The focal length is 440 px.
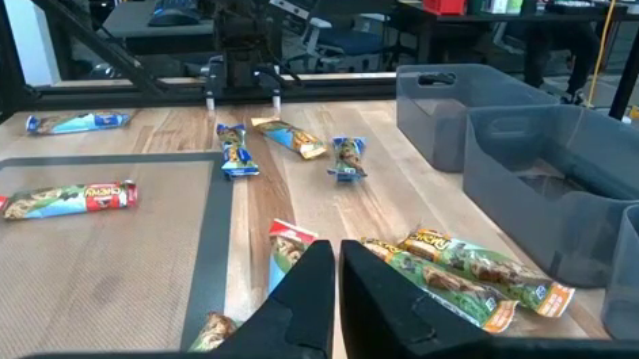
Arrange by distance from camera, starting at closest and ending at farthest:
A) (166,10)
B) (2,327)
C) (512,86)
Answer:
(2,327)
(512,86)
(166,10)

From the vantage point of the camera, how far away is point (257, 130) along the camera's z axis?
0.622 m

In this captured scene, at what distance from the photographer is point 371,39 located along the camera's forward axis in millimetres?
3144

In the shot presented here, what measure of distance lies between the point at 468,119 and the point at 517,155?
9.3 cm

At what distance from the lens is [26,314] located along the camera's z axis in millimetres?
293

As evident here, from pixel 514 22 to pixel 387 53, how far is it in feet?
2.911

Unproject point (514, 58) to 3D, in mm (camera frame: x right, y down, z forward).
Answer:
(1396, -868, 3252)

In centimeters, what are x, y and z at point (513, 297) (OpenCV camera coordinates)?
(13.4, 8.2, 31.3)

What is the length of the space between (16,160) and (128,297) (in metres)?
0.324

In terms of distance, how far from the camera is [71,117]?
612 millimetres

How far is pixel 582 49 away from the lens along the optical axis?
10.106 ft

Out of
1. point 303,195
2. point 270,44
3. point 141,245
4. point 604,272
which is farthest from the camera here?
point 270,44

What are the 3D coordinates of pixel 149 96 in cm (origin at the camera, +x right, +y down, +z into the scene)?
(-28.0, -13.7, 71.0)

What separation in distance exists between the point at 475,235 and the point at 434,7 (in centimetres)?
226.3

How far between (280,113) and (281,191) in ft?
0.844

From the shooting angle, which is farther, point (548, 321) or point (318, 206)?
point (318, 206)

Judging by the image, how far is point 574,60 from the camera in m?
3.300

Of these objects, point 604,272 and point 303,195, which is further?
point 303,195

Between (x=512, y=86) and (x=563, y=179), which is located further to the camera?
(x=512, y=86)

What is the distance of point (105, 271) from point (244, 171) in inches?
7.59

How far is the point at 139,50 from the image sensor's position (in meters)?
1.013

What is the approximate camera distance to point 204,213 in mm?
420

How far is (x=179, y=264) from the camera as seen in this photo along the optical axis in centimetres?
34.9
